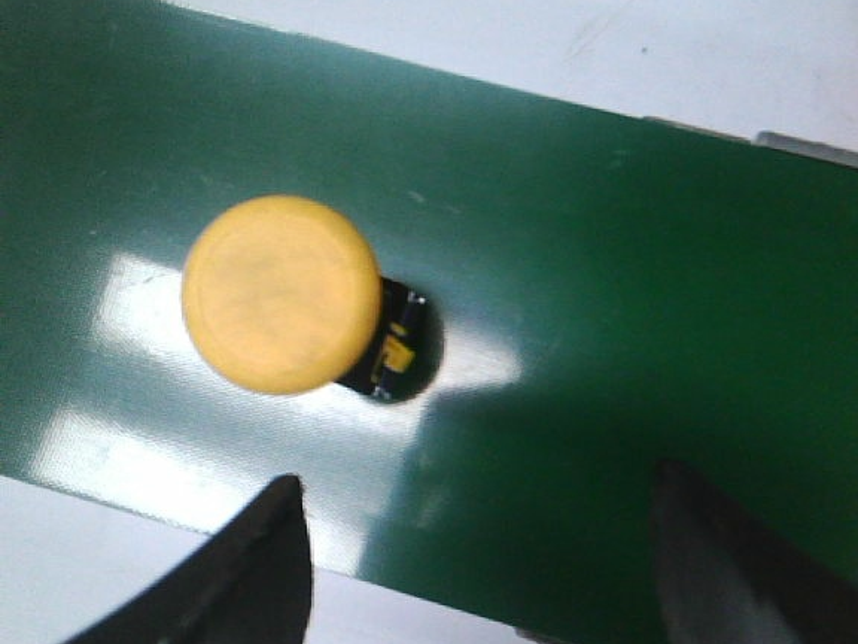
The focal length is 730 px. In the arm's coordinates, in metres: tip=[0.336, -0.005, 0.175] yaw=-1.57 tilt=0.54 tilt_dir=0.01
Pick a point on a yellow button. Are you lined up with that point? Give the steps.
Yellow button: at (283, 275)
Spot straight below the gripper: (490, 495)
Error right in the picture ≈ -0.035 m
Error up in the picture ≈ 0.043 m
Picture right, in the arm's axes = (cos(yaw), sin(yaw)) = (cos(-1.57), sin(-1.57)) = (0.001, -1.000)
Picture up, in the arm's axes = (-sin(yaw), cos(yaw)) = (1.000, 0.001)
Move = error right * picture right + error up * picture up = -0.035 * (0.001, -1.000) + 0.043 * (1.000, 0.001) = (0.043, 0.035) m
Target = tip + move = (0.336, -0.005) + (0.043, 0.035) = (0.379, 0.030) m
Length of the move = sqrt(0.043^2 + 0.035^2) = 0.055 m
Lined up (within 0.02 m)? 0.055 >= 0.02, so no
